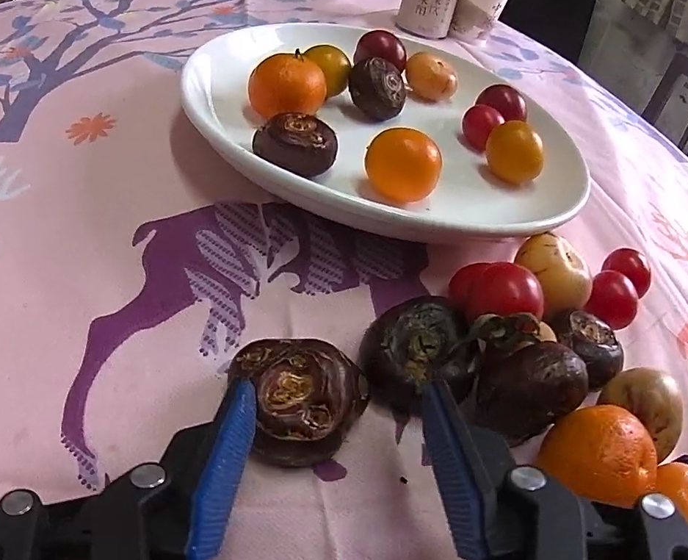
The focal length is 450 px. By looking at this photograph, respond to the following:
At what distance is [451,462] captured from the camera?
0.297 feet

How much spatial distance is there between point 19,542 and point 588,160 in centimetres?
40.7

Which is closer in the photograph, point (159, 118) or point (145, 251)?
point (145, 251)

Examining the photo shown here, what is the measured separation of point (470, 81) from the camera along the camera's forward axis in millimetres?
336

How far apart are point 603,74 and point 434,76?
61.94 inches

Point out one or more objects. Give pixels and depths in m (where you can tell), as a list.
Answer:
- white oval plate (228, 121)
- dark brown chestnut (302, 393): 0.132 m
- paper cup (482, 5): 0.461 m
- can (424, 0): 0.451 m

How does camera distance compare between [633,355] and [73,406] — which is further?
[633,355]

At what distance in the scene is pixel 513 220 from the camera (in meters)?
0.232

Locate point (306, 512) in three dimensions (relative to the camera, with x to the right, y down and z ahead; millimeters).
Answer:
(-11, 71, 125)

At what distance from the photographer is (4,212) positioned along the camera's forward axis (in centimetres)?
17.8

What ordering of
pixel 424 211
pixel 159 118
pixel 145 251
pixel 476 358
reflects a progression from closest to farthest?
pixel 476 358 → pixel 145 251 → pixel 424 211 → pixel 159 118

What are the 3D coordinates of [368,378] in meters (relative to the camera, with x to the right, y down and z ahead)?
(0.008, 0.034, 0.154)

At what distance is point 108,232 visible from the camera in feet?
0.607

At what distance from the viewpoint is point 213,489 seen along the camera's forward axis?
0.261ft

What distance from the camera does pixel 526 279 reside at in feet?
0.488

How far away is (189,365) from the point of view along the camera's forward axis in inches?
6.00

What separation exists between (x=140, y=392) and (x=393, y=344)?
89mm

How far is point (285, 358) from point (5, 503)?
0.092 meters
